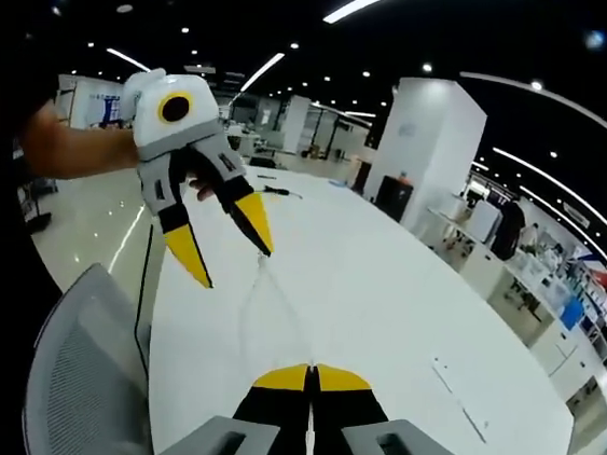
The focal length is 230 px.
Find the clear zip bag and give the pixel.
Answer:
[272,313]

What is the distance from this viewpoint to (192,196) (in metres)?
0.892

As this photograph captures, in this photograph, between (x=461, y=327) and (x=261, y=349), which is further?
(x=461, y=327)

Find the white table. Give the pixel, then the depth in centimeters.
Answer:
(396, 302), 60.9 centimeters

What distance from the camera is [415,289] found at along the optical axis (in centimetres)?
70.8

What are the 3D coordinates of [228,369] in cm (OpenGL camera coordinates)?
(-12.8, -23.0, -31.2)

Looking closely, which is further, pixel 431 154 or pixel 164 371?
pixel 431 154

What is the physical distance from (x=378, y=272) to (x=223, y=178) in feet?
2.230

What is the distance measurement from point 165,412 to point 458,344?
720 mm

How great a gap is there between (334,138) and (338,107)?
0.972 metres

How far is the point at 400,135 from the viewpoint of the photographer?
2.537 meters

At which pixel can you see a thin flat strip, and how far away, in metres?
(460,394), 0.330 metres

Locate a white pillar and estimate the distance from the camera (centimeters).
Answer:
(428, 140), 220.8 centimeters

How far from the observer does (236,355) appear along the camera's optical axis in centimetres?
34.3

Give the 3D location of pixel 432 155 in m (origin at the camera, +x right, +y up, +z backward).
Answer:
(1.425, 0.846, -2.194)

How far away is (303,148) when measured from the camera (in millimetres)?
6232

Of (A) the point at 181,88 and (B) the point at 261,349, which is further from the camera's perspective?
(B) the point at 261,349

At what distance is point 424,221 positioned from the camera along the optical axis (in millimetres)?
2610

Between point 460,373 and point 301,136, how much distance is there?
651.3 cm

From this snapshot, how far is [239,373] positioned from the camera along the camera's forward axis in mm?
312

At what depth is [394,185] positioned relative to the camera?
2487 mm
